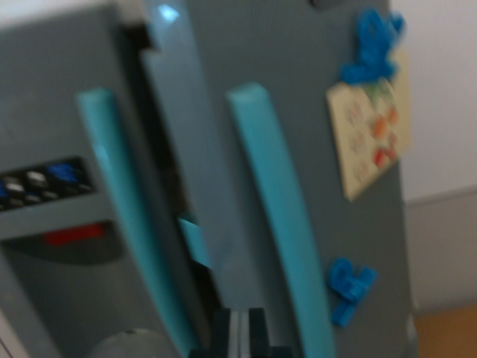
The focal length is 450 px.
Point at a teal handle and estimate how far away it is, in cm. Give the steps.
Location: (97, 104)
Edges: (120, 229), (150, 219)
Apparent size = sqrt((150 - 120)**2 + (229 - 219)**2) = 32 px
True size ~ 2.1 cm
Distance from the camera = focal length * true size / apparent size = 450 * 2.1 / 32 = 29.5 cm
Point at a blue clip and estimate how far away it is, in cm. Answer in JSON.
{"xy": [352, 287], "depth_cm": 29.8}
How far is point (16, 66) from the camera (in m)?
0.280
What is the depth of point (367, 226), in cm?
32.0
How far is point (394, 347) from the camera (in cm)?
37.1
